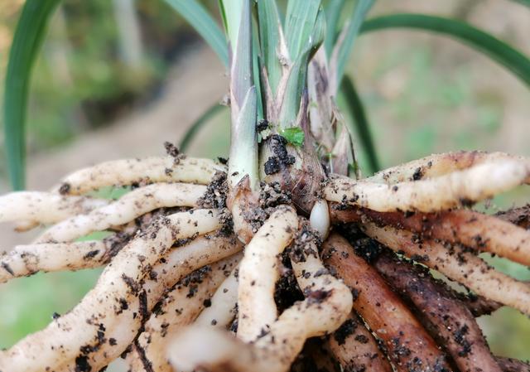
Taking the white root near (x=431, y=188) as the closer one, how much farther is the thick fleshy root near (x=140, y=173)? ~4.8 cm.
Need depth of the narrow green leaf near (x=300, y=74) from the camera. ~18.9 cm.
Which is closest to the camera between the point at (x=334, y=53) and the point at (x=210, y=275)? The point at (x=210, y=275).
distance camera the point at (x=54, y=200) ~20.9 cm.
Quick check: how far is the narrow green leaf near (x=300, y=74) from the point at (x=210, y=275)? ~5.4 cm.
